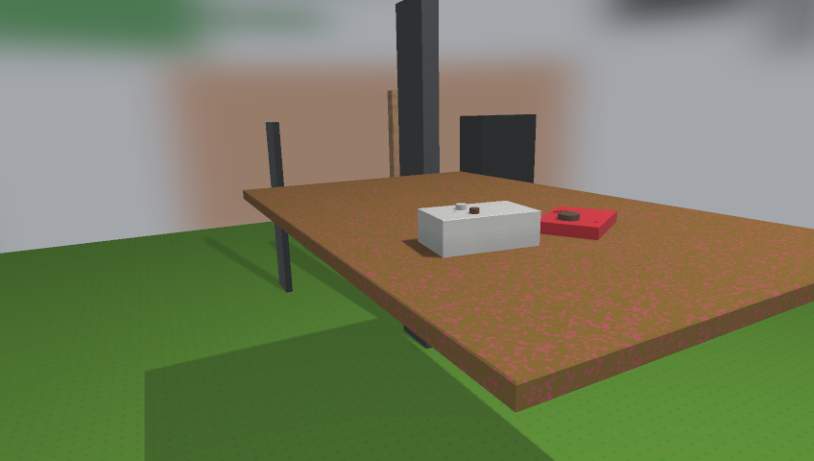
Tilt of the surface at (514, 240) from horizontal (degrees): 90
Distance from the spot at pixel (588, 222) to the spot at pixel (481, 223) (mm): 240
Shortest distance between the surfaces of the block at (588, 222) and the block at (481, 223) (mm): 41
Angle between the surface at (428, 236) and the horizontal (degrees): 90
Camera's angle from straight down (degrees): 77
